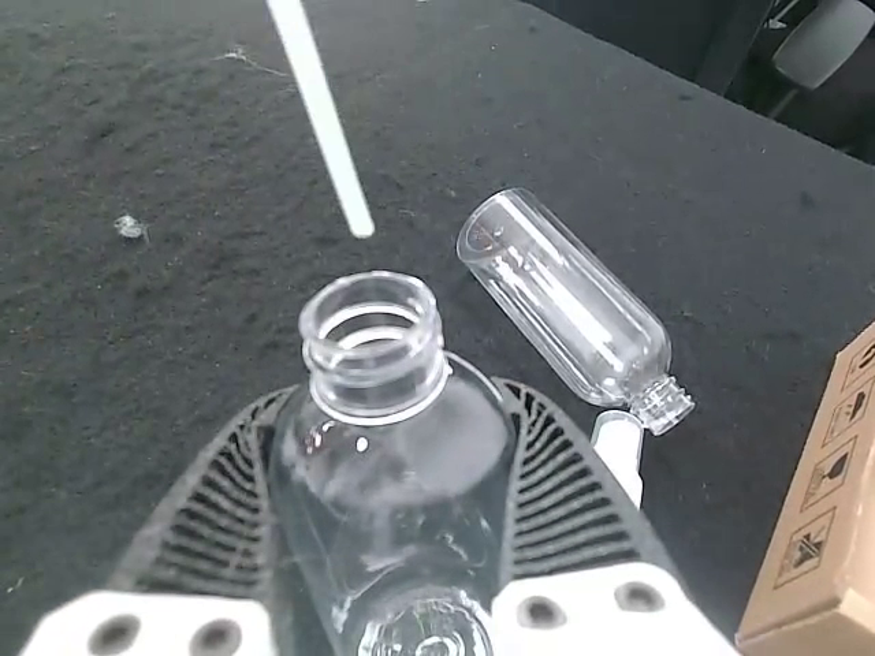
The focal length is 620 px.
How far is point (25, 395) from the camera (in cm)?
22.1
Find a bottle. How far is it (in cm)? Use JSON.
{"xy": [393, 447], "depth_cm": 10.3}
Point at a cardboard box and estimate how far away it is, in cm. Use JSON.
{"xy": [812, 597], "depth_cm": 16.4}
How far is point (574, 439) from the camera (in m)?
0.107
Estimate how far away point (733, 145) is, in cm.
37.7
